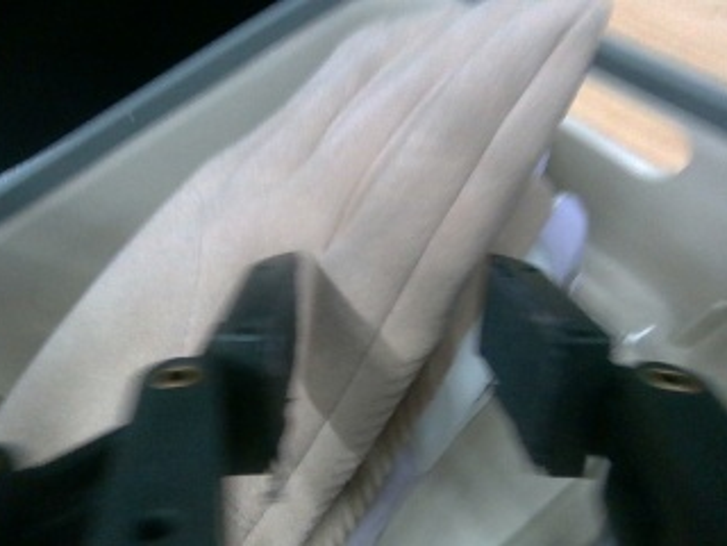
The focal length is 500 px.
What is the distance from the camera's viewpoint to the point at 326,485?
9.8cm

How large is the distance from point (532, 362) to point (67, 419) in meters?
0.121

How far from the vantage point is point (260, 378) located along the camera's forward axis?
0.073 metres

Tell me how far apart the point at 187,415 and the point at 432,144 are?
94 millimetres

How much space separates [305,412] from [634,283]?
15.4 cm

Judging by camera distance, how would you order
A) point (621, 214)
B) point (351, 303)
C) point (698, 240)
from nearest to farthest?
point (351, 303) → point (698, 240) → point (621, 214)

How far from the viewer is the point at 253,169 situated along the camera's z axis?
15.9 centimetres

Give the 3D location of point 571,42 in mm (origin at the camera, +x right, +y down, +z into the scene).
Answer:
(53, -59, 127)

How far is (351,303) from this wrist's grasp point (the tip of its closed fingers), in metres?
0.007

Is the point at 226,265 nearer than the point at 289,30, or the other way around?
the point at 226,265

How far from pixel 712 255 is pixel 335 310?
0.421 ft

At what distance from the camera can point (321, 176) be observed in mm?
144

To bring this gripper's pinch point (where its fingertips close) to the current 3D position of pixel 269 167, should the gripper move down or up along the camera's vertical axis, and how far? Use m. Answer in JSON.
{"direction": "up", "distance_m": 0.040}

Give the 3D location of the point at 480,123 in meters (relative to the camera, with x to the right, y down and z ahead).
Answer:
(0.029, -0.038, 0.127)

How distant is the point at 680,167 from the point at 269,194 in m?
0.132

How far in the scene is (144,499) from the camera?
0.157 ft

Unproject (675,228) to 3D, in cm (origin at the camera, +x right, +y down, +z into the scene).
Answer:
(10.4, -1.5, 16.8)

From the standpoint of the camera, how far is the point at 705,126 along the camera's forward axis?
14.1 centimetres

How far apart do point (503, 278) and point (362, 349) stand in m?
0.034

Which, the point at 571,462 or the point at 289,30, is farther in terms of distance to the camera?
the point at 289,30

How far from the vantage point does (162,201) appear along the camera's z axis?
0.205 meters

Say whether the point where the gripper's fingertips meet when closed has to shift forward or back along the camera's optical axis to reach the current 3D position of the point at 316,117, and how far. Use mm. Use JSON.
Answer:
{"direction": "forward", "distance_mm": 49}

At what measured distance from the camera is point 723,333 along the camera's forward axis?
0.541 ft

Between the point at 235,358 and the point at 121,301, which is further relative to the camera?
the point at 121,301

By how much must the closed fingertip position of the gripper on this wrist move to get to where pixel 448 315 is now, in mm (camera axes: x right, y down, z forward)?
(16, 4, 6)

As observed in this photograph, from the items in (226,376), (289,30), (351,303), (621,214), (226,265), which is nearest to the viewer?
(226,376)

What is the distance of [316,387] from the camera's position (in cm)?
10.4
